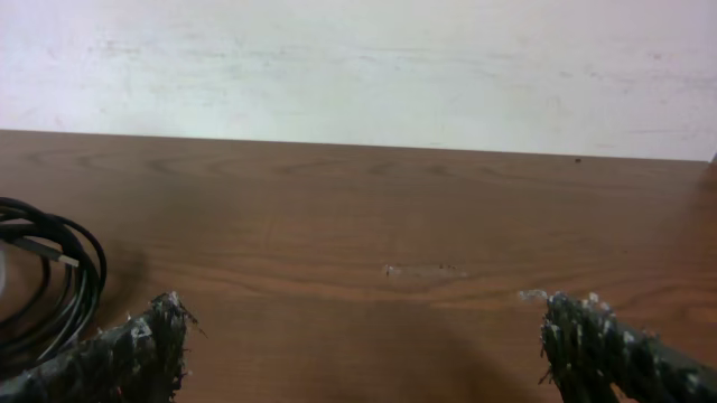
Prompt: How far off is the spot at (x=648, y=24) from whoever took this picture?
[A] 20 inches
[B] 12 inches
[C] 33 inches
Response: A

Prompt: How far off is the spot at (x=164, y=88) from whoever took this picture?
[A] 23 inches
[B] 34 inches
[C] 50 inches
Response: A

Prompt: How far off is the spot at (x=269, y=369) from whoever took this picture?
[A] 10 inches
[B] 5 inches
Response: A

Prompt: How far off is the spot at (x=422, y=367) from whoever took this picture?
[A] 11 inches
[B] 5 inches
Response: A

Prompt: How far off is the spot at (x=547, y=82) from whoever took this picture?
[A] 22 inches
[B] 106 inches
[C] 37 inches
[D] 62 inches
Response: A

Prompt: How far off is the spot at (x=513, y=29) from whoever took this picture?
[A] 11 inches
[B] 20 inches
Response: B

